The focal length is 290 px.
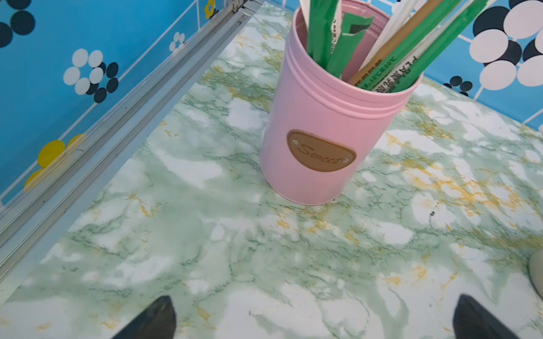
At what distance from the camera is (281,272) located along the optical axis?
0.265m

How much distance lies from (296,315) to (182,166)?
0.170 m

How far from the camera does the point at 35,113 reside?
285 mm

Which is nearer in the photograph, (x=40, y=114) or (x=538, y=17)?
(x=40, y=114)

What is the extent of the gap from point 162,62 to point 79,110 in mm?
135

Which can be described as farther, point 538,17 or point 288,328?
point 538,17

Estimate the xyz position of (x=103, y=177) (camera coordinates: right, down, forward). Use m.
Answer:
(-0.149, 0.005, 0.286)

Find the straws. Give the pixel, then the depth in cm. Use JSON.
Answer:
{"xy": [430, 42], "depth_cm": 18.4}

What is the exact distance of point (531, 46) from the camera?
0.387 metres

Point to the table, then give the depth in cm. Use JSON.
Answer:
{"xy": [285, 263], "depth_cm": 26.8}

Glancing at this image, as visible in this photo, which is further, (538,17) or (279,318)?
(538,17)

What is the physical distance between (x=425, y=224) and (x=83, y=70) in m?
0.394

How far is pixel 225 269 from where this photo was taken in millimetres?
259

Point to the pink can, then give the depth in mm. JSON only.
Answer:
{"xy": [319, 131], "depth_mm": 206}

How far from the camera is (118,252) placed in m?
0.254

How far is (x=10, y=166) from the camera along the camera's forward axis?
28.9 centimetres

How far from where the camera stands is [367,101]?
17.3 cm

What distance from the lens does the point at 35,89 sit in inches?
10.82

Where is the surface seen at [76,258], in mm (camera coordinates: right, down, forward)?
(-146, 62, 249)

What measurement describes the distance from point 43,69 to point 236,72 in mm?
188
